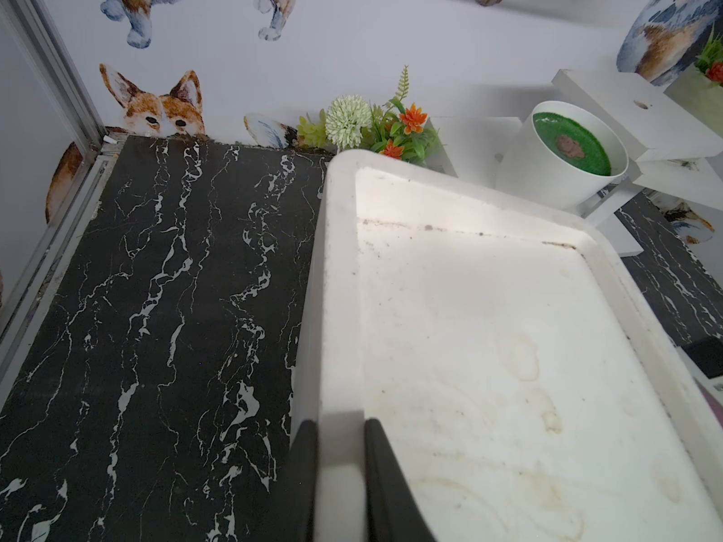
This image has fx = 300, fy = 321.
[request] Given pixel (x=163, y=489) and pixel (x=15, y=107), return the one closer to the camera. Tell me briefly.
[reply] It looks like pixel (x=163, y=489) is nearer.
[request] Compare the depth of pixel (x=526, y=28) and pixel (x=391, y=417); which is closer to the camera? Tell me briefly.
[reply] Pixel (x=391, y=417).
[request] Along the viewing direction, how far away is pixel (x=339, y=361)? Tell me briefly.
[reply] Roughly 0.100 m.
